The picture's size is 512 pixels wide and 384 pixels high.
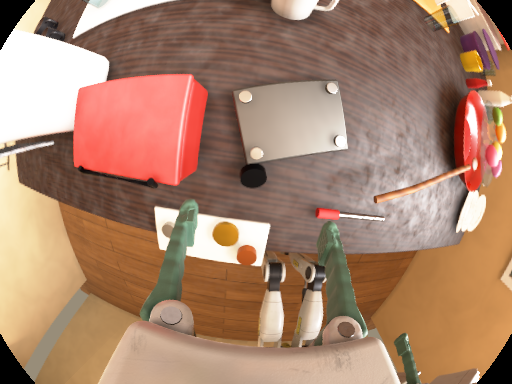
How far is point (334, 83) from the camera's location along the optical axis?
9.95 inches

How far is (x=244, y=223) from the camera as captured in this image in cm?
35.8

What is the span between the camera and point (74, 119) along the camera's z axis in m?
0.187

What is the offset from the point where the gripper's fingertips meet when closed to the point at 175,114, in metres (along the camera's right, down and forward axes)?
(-0.111, -0.136, 0.029)

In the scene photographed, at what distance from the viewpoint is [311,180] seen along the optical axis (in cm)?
34.2

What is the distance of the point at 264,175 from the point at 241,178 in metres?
0.041

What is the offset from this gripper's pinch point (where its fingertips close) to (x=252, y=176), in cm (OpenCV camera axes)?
(-1.0, -6.0, 13.3)

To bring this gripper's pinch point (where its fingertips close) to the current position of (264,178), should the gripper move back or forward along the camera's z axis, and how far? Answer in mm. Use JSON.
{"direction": "forward", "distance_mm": 140}

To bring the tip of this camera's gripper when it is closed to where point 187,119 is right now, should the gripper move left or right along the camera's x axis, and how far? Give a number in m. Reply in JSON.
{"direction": "left", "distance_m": 0.101}

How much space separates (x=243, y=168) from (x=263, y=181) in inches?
1.73

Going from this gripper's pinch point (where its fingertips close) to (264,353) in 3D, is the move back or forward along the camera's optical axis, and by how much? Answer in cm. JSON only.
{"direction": "back", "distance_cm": 13.5}

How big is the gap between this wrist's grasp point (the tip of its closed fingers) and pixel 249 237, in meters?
0.206

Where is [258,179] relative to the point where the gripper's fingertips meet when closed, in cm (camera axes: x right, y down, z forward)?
(0.0, -5.5, 14.0)

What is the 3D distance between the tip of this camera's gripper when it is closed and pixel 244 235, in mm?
204

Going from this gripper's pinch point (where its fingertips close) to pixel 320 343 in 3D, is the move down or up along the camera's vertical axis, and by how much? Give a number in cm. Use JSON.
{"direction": "down", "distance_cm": 3.8}

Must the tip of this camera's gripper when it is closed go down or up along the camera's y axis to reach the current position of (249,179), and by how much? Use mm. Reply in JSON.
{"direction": "up", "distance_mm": 55}

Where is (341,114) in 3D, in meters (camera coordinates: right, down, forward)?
(0.159, -0.144, 0.279)

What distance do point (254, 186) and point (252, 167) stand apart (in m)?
0.043

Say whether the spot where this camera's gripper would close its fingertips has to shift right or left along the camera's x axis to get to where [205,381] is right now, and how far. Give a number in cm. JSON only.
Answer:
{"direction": "left", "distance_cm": 1.8}

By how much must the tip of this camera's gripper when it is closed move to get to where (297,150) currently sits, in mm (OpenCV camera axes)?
(70, -107, 127)
